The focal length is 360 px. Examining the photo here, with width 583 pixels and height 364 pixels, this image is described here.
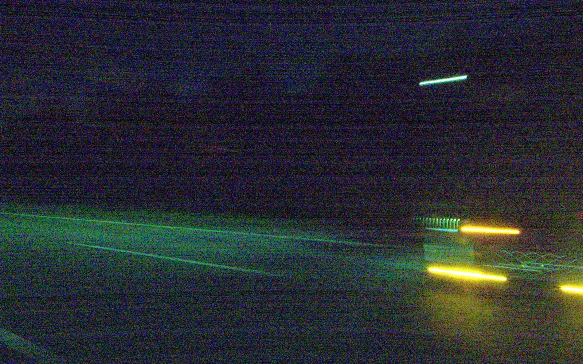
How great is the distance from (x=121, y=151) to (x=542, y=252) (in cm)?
3400

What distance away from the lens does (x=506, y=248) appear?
489cm

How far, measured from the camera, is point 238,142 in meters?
26.1

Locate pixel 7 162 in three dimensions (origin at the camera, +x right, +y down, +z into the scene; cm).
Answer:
(-3194, -214, 4069)

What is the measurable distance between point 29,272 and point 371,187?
1330 centimetres

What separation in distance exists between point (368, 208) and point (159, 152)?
2372 cm

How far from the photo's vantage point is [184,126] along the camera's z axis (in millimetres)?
29597

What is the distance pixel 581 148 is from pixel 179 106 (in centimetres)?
3007

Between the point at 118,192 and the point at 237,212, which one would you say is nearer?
the point at 237,212

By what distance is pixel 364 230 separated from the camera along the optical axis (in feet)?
39.9

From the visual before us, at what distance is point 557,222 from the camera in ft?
14.9

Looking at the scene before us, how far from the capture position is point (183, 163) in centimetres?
2800

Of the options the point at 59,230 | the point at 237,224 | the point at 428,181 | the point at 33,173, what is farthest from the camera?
the point at 33,173

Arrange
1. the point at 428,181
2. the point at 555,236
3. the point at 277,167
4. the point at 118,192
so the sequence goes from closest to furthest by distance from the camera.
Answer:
1. the point at 555,236
2. the point at 428,181
3. the point at 277,167
4. the point at 118,192

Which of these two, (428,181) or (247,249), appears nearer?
(247,249)

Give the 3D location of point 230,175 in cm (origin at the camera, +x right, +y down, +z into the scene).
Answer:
(-384, -40, 2268)

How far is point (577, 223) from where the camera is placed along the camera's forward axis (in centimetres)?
513

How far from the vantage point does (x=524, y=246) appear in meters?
4.77

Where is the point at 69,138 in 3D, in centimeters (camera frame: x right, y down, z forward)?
(-2314, -439, 3770)

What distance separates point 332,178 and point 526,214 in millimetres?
13411

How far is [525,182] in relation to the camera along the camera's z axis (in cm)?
482

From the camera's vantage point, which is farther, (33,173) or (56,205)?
(33,173)

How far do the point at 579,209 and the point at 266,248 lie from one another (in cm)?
619
